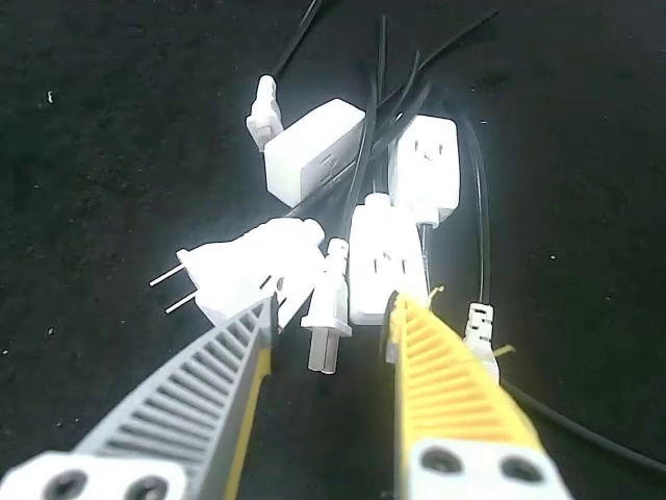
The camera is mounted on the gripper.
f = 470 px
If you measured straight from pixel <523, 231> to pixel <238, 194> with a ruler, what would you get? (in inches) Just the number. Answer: 5.7
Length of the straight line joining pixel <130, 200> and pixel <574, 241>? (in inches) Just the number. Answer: 8.6
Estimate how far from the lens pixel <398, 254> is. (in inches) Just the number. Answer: 7.8
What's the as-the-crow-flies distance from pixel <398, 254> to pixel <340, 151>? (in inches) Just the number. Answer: 2.1
